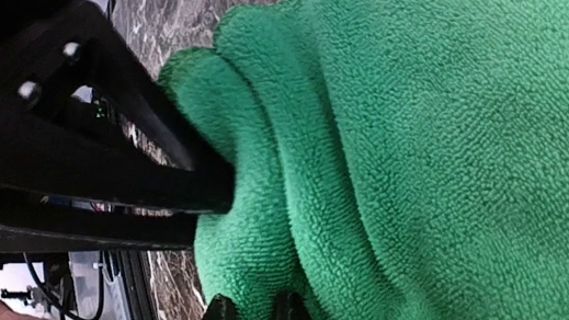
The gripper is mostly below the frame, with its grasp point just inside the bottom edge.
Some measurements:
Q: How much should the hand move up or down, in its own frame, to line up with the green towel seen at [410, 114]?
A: Move the gripper 5.5cm up.
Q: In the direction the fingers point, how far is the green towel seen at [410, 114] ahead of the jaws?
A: That'd be 0.7cm.
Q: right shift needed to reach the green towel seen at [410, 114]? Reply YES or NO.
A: YES
